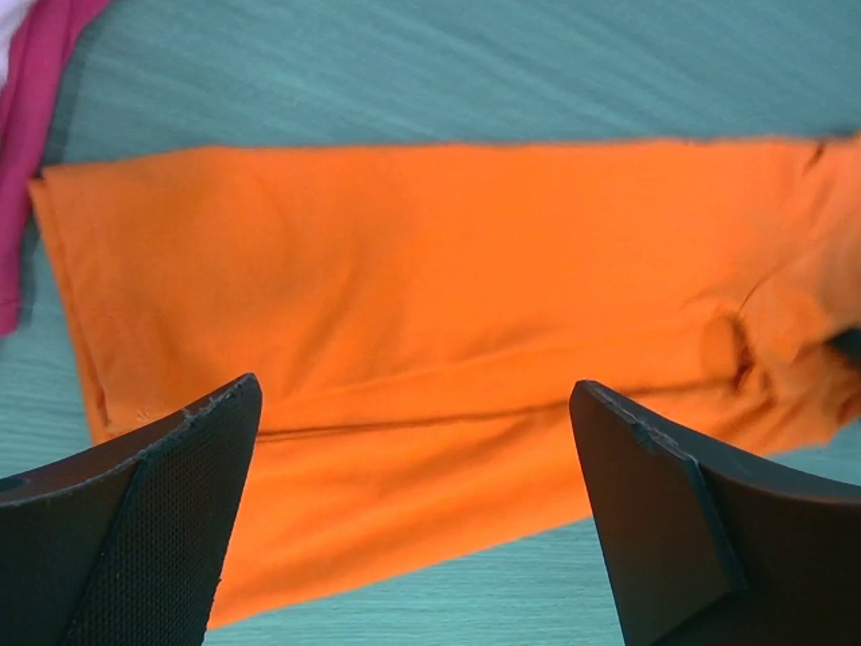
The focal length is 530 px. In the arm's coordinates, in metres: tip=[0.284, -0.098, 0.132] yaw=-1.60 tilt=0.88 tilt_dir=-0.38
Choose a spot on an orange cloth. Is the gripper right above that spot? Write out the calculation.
Orange cloth: pixel (417, 299)
Where the gripper would land: (330, 348)
Error right in the image ≈ 0.044 m
Error up in the image ≈ 0.023 m
Image right, in the arm's axes = (cos(yaw), sin(yaw)) = (cos(-1.60), sin(-1.60)) = (-0.029, -1.000)
Image up, in the arm's axes = (-sin(yaw), cos(yaw)) = (1.000, -0.029)
Move = error right · image right + error up · image up = 0.044 · (-0.029, -1.000) + 0.023 · (1.000, -0.029) = (0.022, -0.045) m
New position = tip + move = (0.284, -0.098) + (0.022, -0.045) = (0.306, -0.143) m
Length of the move = √(0.022² + (-0.045)²) = 0.050 m
Lined up (within 0.02 m)? 0.050 ≥ 0.02, so no
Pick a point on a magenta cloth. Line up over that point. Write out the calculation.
Magenta cloth: pixel (43, 43)
Where the gripper would land: (330, 348)
Error right in the image ≈ -0.108 m
Error up in the image ≈ 0.119 m
Image right, in the arm's axes = (cos(yaw), sin(yaw)) = (cos(-1.60), sin(-1.60)) = (-0.029, -1.000)
Image up, in the arm's axes = (-sin(yaw), cos(yaw)) = (1.000, -0.029)
Move = error right · image right + error up · image up = -0.108 · (-0.029, -1.000) + 0.119 · (1.000, -0.029) = (0.122, 0.105) m
New position = tip + move = (0.284, -0.098) + (0.122, 0.105) = (0.406, 0.007) m
Length of the move = √(0.122² + 0.105²) = 0.161 m
Lined up to begin with (within 0.02 m)? 0.161 ≥ 0.02, so no
